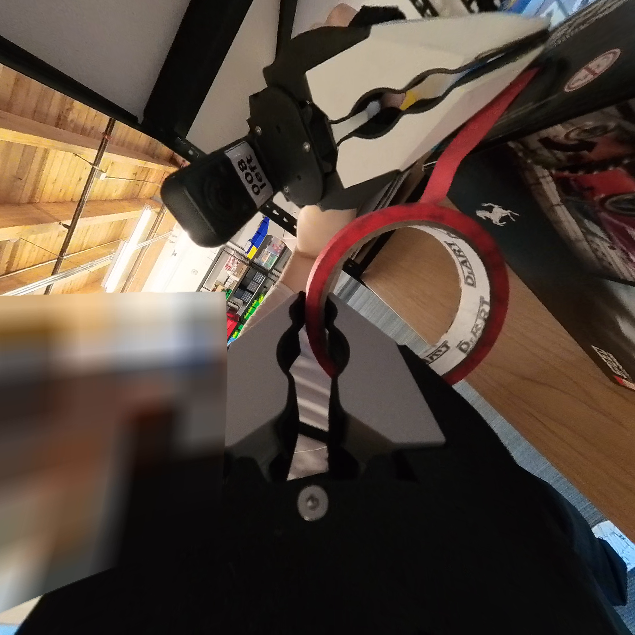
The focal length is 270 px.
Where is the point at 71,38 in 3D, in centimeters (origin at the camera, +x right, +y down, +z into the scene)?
(-28.8, -32.7, 31.3)

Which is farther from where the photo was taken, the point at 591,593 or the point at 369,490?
the point at 591,593

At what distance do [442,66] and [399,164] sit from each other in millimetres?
41

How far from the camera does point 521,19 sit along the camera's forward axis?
9.3 cm

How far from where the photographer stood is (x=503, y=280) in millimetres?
116

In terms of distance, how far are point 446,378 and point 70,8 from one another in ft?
1.718

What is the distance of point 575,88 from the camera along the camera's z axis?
8.1 centimetres

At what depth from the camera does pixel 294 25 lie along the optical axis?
101.3 centimetres

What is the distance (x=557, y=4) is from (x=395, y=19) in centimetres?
29.9

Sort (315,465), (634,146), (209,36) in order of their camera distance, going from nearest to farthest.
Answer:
1. (634,146)
2. (315,465)
3. (209,36)

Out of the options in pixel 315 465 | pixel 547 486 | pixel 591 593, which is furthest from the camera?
pixel 547 486

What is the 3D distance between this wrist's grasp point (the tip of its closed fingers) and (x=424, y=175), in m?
0.731

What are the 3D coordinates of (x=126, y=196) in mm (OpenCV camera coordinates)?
(-3252, -2053, 4536)

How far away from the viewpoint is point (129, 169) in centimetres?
415.4

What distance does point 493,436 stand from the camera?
0.066 meters

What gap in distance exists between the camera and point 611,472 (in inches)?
8.19

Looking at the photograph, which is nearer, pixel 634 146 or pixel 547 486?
pixel 634 146

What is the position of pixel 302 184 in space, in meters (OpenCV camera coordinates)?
(-0.011, -0.095, 0.191)

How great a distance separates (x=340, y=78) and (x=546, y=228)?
122mm

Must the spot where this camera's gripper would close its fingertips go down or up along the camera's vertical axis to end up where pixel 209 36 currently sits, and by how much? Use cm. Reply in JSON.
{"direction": "up", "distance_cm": 51.4}

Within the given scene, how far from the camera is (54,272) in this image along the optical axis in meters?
2.965

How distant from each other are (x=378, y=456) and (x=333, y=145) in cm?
18.2

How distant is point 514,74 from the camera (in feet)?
0.331

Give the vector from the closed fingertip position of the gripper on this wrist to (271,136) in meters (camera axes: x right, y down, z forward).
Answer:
(-0.030, -0.109, 0.026)

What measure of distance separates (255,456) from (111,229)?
610.8cm

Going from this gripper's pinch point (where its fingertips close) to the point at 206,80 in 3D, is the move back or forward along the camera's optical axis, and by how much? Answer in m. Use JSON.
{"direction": "forward", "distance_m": 0.405}
